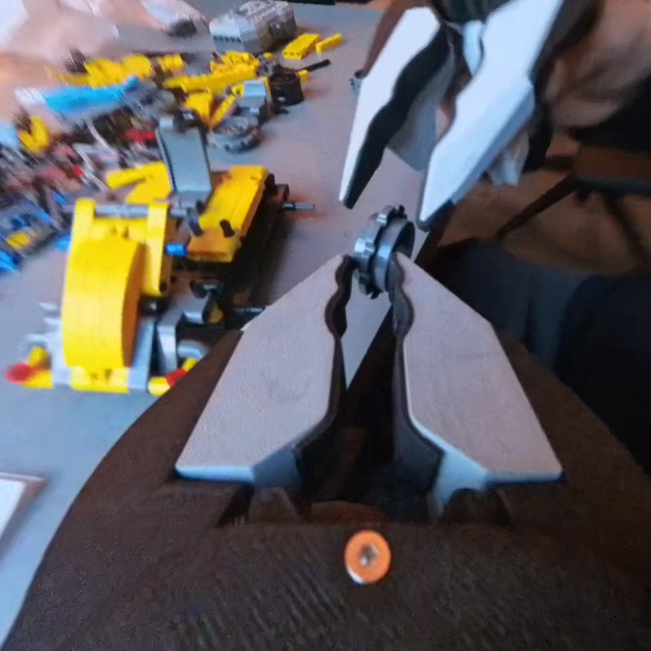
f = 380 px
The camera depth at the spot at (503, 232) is 1061mm.
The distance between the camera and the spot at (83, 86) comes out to 412mm.
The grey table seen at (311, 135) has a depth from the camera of 307mm.
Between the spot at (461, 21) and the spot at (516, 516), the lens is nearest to the spot at (516, 516).
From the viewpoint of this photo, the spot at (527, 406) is 72mm away.
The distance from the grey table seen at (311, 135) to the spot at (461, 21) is 165mm.
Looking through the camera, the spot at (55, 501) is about 165mm away.
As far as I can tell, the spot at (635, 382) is 168mm from the camera.
